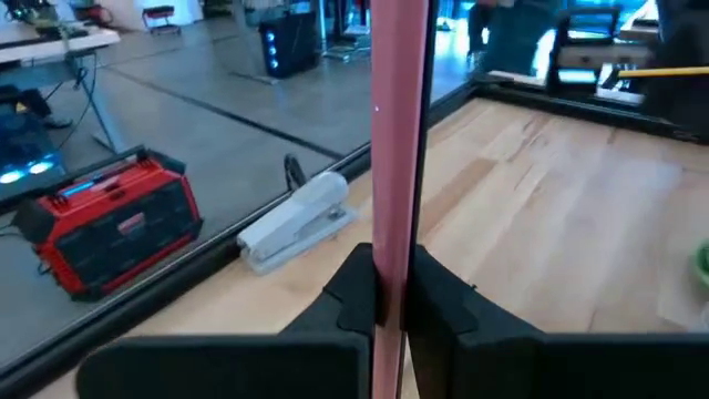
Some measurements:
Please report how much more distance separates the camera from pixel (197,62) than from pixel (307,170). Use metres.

2.02 m

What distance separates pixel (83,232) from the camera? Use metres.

1.22 m

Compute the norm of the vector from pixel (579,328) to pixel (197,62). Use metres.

4.72 m

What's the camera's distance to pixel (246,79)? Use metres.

3.61 m

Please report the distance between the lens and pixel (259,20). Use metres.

3.29 m

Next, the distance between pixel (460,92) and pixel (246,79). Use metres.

3.39 m

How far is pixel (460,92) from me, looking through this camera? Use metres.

0.66 m

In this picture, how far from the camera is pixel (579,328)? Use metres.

0.27 m

